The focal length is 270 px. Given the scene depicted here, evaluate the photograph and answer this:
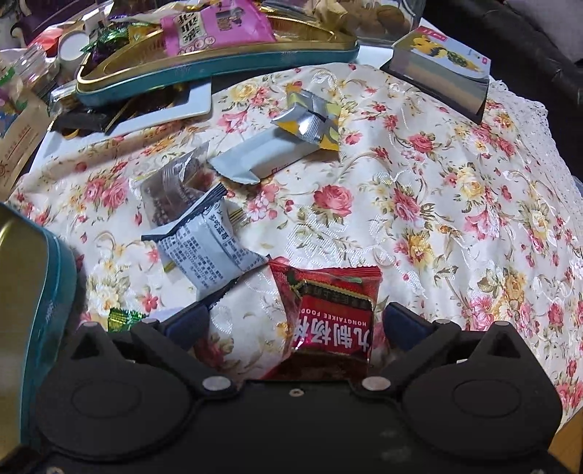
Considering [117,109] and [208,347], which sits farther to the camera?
[117,109]

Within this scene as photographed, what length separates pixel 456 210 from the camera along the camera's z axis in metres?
0.177

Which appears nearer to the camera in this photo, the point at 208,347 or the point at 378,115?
the point at 208,347

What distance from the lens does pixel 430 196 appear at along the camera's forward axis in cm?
18.1

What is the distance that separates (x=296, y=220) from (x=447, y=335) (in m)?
0.113

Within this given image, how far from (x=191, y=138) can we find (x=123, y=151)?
0.225 feet

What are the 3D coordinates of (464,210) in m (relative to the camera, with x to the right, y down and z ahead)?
(0.126, -0.022, 0.178)

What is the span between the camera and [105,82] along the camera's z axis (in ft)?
0.533

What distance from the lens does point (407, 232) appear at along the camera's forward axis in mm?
167

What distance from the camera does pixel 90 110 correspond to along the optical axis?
0.187 meters

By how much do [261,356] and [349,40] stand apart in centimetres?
28.9

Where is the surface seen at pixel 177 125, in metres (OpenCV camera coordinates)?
(-0.104, -0.099, 0.205)

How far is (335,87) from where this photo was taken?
0.217 meters

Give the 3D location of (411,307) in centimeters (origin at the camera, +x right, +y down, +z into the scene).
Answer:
(6.5, 3.9, 14.3)

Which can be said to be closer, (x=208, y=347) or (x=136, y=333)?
(x=136, y=333)

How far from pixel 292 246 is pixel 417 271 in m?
0.078

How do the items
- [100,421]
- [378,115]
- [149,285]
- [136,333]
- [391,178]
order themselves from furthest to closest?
[378,115]
[391,178]
[149,285]
[136,333]
[100,421]

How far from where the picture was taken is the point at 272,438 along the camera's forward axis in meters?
0.041

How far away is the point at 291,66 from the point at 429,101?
144 mm

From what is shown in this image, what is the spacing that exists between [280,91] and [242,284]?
165 millimetres

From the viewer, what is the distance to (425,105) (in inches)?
8.95

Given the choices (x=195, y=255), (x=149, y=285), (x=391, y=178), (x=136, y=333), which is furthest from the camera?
(x=391, y=178)

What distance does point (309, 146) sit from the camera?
0.602 feet
